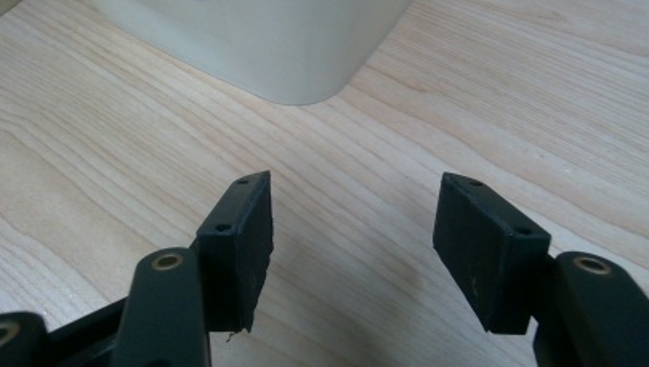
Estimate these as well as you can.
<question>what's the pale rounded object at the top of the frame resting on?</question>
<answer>It's resting on a light wood-grain surface.</answer>
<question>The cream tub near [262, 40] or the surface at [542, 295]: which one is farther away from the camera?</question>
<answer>the cream tub near [262, 40]</answer>
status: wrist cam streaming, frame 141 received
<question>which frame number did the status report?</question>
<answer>The status reported frame 141.</answer>
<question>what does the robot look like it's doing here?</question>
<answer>Possibly approaching a container</answer>
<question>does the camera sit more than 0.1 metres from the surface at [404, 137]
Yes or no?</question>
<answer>yes</answer>
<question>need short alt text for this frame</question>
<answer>Open black gripper jaws over a light wood-grain surface, with part of a pale container at the top.</answer>
